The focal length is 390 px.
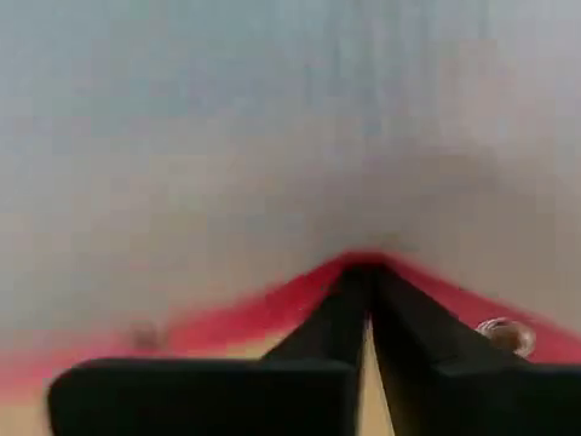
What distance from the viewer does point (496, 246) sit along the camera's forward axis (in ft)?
0.308

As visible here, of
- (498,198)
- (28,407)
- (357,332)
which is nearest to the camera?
(357,332)

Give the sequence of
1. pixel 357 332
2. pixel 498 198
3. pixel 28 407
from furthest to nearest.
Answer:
pixel 28 407 → pixel 498 198 → pixel 357 332

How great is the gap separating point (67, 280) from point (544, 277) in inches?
5.22

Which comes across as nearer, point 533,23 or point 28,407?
point 533,23

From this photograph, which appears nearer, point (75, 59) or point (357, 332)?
point (357, 332)

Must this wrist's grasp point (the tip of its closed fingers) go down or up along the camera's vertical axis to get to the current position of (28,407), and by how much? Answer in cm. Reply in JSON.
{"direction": "down", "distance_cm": 4.0}

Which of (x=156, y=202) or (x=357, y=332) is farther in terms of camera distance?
(x=156, y=202)

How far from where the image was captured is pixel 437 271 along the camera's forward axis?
3.85 inches

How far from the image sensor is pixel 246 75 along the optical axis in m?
0.103

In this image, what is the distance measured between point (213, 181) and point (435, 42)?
66mm

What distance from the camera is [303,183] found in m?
0.103

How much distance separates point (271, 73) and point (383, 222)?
0.156 ft

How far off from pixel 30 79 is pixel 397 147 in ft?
0.337

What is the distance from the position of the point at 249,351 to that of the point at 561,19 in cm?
11.6

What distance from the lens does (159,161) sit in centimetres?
11.0

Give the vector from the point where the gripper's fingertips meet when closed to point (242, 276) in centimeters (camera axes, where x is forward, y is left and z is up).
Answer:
(0.2, 3.3, 0.4)

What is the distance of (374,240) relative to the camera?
10.0 cm

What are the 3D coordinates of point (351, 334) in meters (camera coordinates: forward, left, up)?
(0.067, -0.011, -0.020)

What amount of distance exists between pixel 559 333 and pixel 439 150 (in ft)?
0.184

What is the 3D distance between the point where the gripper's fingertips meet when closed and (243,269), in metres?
0.033

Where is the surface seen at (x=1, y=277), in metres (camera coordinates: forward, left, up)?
(0.125, 0.087, -0.018)

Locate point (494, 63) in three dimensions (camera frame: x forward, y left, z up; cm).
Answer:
(9.0, -4.9, 3.7)

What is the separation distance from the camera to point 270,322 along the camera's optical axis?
0.110m

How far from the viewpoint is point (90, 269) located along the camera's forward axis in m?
0.119

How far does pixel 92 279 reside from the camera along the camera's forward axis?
4.72 inches

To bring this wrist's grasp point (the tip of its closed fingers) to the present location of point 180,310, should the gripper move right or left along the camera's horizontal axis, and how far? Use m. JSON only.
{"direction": "left", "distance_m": 0.051}
